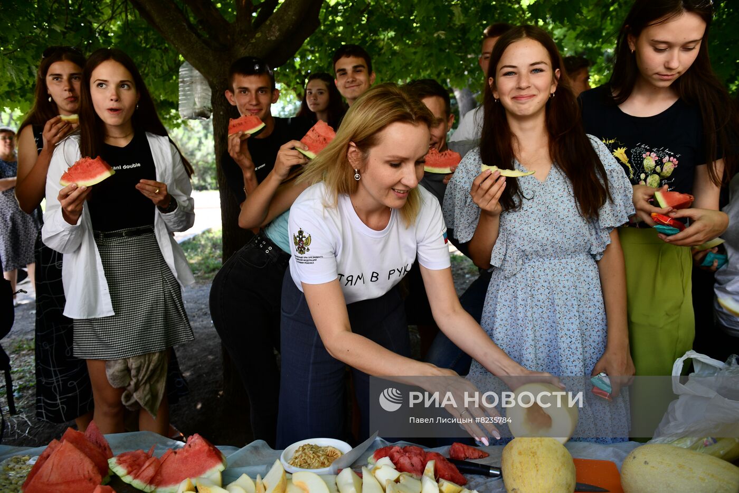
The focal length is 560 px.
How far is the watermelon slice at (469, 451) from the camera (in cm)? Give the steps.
Edges: (448, 450), (489, 455)
Real size ≈ 15.5 cm
Size in the image = √((489 − 448)² + (455 − 450)²) = 41 px
Depth = focal length × real size ÷ size in the image = 560 × 15.5 ÷ 41 = 211.7 cm
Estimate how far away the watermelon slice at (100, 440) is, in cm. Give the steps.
Edges: (88, 424), (111, 457)
Real size ≈ 16.1 cm
Size in the image = √((111 − 88)² + (457 − 424)²) = 40 px
Depth = focal length × real size ÷ size in the image = 560 × 16.1 ÷ 40 = 225.4 cm
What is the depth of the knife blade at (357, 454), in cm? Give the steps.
Edges: (331, 468), (377, 435)
Real size ≈ 20.7 cm
Size in the image = √((377 − 331)² + (468 − 435)²) = 57 px
Depth = focal length × real size ÷ size in the image = 560 × 20.7 ÷ 57 = 203.4 cm
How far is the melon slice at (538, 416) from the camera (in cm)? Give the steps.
Edges: (506, 413), (578, 413)
Real size ≈ 26.2 cm
Size in the image = 578 − 506 = 72 px
Depth = focal length × real size ÷ size in the image = 560 × 26.2 ÷ 72 = 203.8 cm
